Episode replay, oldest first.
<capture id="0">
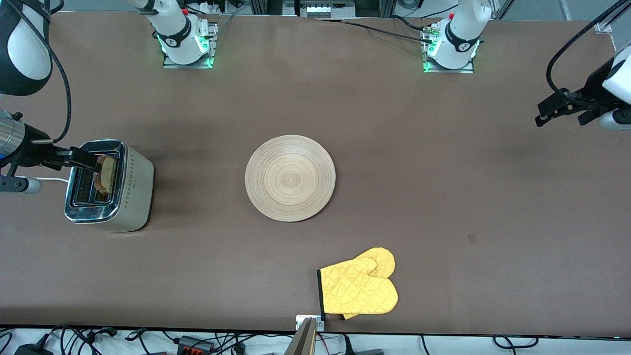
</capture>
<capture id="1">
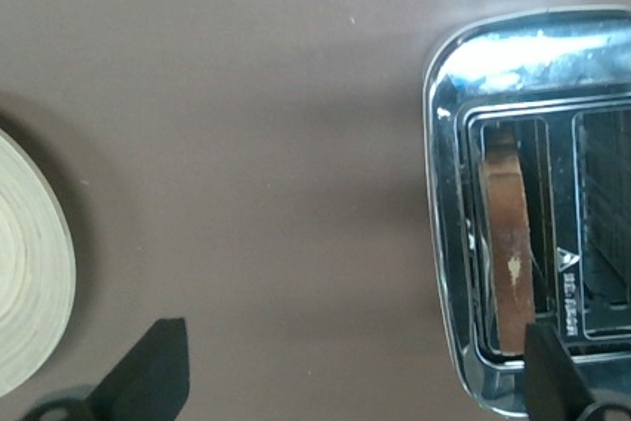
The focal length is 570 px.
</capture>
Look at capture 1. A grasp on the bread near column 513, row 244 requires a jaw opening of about 2 cm.
